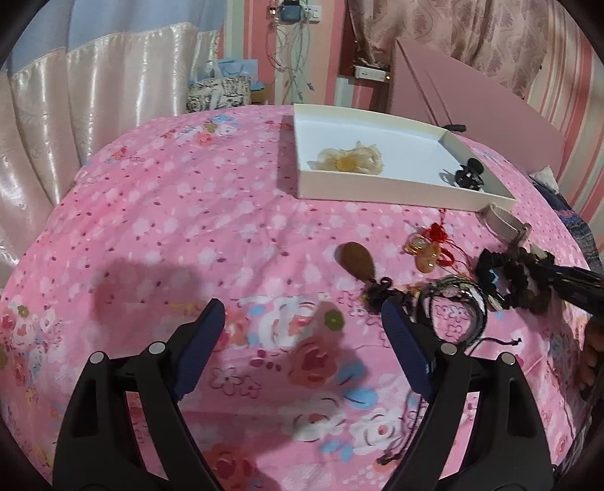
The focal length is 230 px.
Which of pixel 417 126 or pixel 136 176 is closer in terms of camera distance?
pixel 136 176

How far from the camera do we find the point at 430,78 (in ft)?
2.574

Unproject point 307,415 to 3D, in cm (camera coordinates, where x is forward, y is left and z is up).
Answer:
(10.5, -0.3, -9.7)

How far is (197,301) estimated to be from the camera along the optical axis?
14.9cm

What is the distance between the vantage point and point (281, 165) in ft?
0.902

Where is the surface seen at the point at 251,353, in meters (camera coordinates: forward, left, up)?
(0.128, 0.031, -0.068)

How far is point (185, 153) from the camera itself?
0.276 metres

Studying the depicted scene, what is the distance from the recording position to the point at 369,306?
0.157 m

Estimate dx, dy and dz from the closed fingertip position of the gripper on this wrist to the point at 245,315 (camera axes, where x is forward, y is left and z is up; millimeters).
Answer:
(15, 37, -14)

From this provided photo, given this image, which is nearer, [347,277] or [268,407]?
[268,407]

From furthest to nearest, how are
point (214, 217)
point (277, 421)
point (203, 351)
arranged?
point (214, 217)
point (277, 421)
point (203, 351)

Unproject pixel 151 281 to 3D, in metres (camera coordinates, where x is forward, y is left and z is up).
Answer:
(0.154, 0.117, -0.031)

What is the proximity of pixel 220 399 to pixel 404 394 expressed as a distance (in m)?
0.111

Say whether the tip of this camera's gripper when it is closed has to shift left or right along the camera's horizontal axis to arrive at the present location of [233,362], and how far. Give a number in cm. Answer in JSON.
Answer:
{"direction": "left", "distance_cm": 4.0}

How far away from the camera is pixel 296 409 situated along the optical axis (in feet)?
0.352

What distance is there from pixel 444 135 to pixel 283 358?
51.1 centimetres

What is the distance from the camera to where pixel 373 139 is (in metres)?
0.357

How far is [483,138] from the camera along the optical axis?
3.159 feet

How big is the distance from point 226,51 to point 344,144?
0.919 meters

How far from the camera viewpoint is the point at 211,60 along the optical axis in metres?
0.761

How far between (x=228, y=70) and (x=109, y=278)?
0.989 m

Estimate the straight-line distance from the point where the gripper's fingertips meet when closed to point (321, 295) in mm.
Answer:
33

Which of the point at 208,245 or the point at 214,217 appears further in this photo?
the point at 214,217

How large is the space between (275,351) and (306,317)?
31 millimetres

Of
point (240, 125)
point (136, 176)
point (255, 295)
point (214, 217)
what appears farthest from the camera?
point (240, 125)

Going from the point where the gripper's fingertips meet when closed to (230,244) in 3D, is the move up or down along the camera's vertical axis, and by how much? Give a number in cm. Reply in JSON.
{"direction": "up", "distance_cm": 3.3}

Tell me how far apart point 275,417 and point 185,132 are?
389 mm
